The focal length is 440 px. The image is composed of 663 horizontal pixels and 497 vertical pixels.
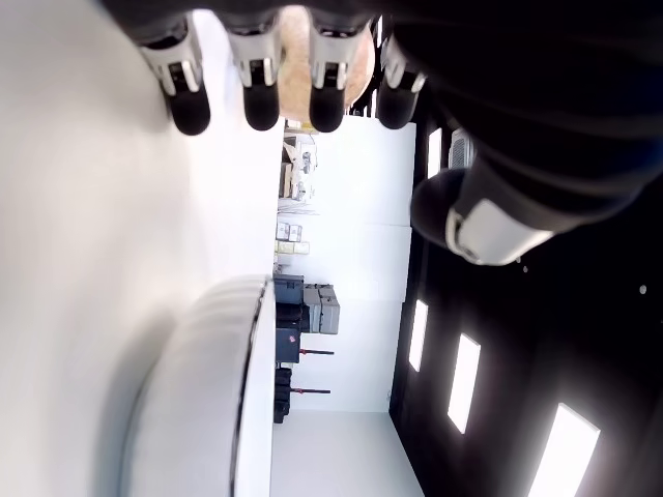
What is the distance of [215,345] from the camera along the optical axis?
0.327 feet

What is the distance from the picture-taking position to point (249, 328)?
0.103 m

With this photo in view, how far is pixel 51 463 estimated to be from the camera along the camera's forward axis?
6.3cm

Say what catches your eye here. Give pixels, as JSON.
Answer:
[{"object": "apple", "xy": [300, 40]}]

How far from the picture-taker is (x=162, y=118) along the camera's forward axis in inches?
4.89
